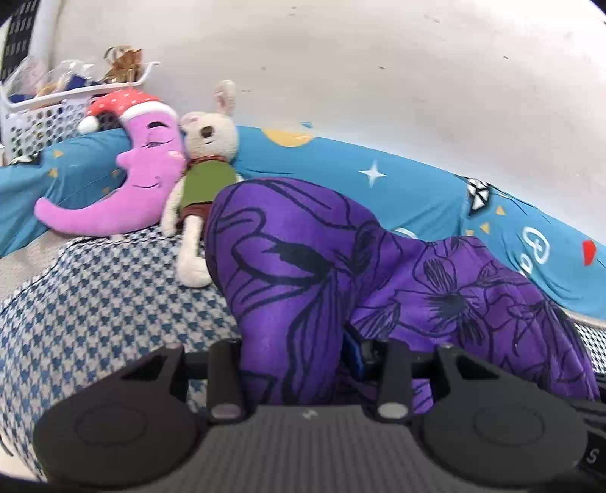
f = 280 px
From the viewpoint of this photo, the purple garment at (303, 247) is 11.1 centimeters away.
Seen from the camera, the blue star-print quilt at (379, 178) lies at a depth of 48.1 centimeters.
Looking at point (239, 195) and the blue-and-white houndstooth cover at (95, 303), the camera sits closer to point (239, 195).
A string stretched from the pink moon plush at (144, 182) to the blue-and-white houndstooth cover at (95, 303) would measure 23.6 centimeters.
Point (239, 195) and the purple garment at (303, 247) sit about 3.6 centimeters from each other.
